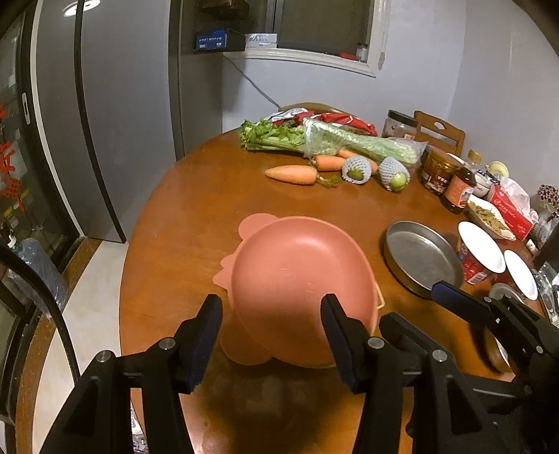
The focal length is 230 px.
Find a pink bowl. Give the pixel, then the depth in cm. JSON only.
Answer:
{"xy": [298, 274], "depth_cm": 22.0}

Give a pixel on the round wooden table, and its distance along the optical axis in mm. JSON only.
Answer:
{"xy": [187, 211], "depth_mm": 305}

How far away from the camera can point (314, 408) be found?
5.41 inches

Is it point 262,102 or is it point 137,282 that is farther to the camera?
point 262,102

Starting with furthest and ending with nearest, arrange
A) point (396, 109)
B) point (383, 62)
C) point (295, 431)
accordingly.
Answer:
point (396, 109) > point (383, 62) > point (295, 431)

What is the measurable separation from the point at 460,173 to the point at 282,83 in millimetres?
1160

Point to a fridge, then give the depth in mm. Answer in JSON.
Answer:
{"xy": [120, 112], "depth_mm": 646}

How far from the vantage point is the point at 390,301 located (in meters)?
0.225

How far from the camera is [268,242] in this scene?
23.2cm

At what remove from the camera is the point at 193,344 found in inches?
2.91

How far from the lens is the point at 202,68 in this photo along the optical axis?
2.728ft

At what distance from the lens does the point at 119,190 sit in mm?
903

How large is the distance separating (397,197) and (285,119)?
0.314 meters

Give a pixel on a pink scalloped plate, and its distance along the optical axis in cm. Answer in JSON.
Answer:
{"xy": [252, 222], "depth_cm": 23.9}

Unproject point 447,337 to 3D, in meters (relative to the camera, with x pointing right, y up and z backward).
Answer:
(0.199, -0.125, -0.187)

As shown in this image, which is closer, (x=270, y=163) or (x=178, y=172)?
(x=178, y=172)

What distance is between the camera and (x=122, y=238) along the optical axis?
44.61 inches

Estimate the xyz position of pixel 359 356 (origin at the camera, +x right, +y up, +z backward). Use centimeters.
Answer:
(3.0, -4.7, -7.0)

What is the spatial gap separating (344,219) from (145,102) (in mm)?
801

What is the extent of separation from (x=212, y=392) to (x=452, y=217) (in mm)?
524

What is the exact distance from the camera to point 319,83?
3.811 feet
